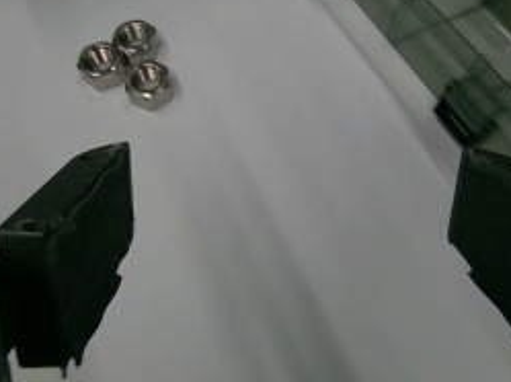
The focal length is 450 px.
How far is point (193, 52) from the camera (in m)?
0.238
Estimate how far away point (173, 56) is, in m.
0.237
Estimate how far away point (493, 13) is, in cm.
24.3
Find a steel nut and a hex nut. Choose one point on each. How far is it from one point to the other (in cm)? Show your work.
Steel nut: at (146, 87), depth ≈ 22.3 cm
Hex nut: at (134, 37), depth ≈ 23.3 cm
Difference in the image plane ≈ 2.8 cm
Depth difference = 23.3 - 22.3 = 1.0 cm
Straight-line distance = √(difference in the image plane² + depth difference²) = √(2.8² + 1.0²) = 3.0 cm
